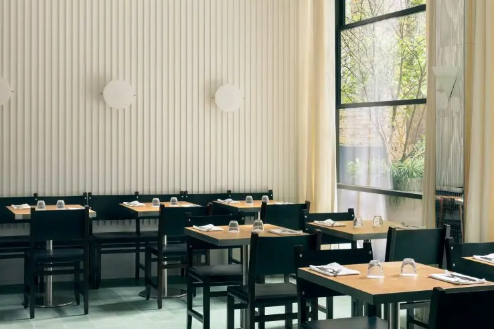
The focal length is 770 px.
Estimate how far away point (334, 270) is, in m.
3.820
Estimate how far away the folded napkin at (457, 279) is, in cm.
367.1
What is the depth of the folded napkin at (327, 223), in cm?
612.9
